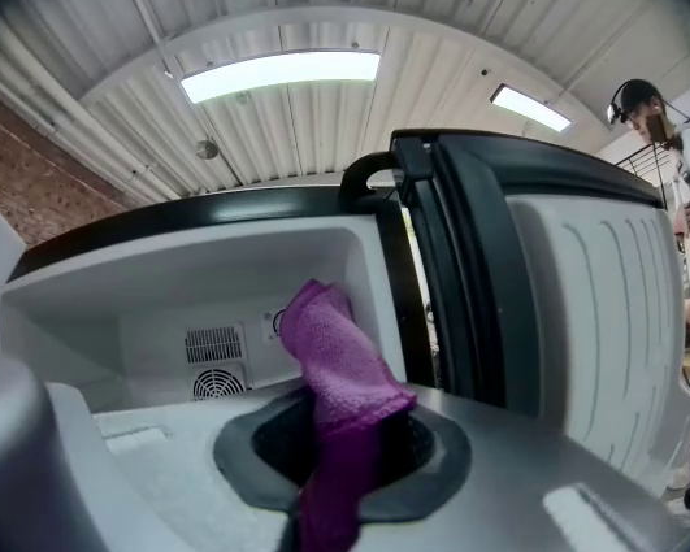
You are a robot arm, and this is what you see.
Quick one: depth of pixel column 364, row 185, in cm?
9.3 cm
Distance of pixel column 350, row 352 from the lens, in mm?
84 mm
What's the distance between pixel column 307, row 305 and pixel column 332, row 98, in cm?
189.4 cm
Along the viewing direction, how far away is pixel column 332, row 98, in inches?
50.7 in
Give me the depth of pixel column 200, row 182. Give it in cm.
190.8 cm
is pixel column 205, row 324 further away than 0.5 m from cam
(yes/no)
no
